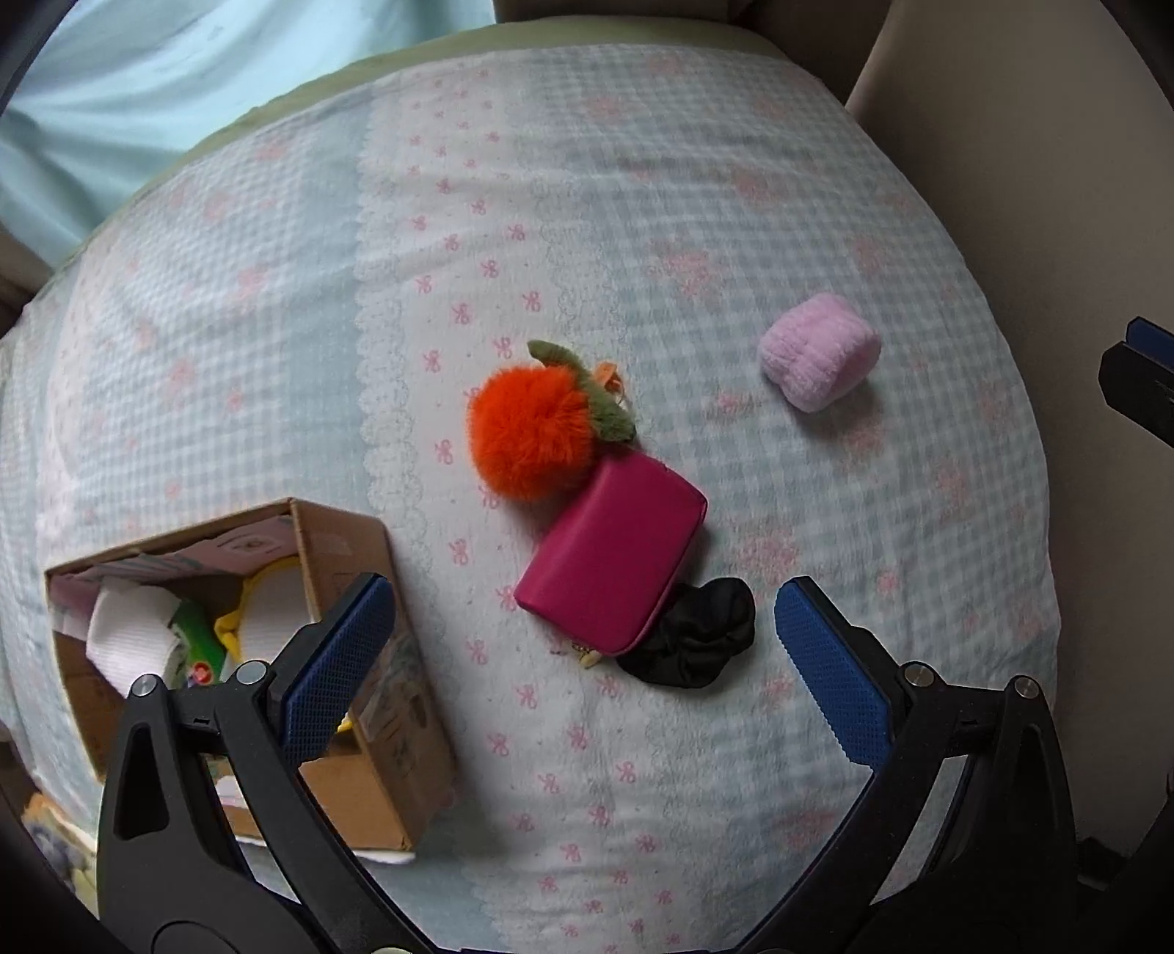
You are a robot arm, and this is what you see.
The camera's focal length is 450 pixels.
Question: The pink pouch: how wide (centimeters)? Number only.
Answer: 6.7

Question: How far does the camera sit from the cardboard box (centimeters)? Number only.
Answer: 13.9

Question: At what distance from the camera does the pink pouch appear (centimeters)? Number only.
Answer: 21.4

Question: Can you estimate how long the pink pouch is (centimeters)? Number only.
Answer: 9.8

